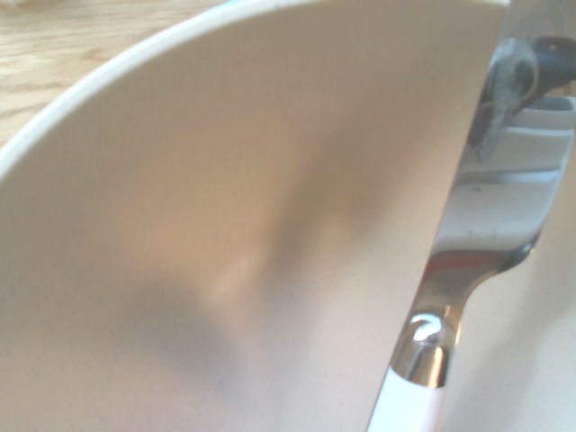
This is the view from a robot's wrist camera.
- Where along the depth axis is point (49, 153), counting from the camera (mm)?
- 111 millimetres
- How long would a straight line from point (35, 139) to point (206, 26) be (mm)?
- 40 millimetres
- What's the distance from my viewpoint to point (18, 152) (mm)?
- 106 millimetres
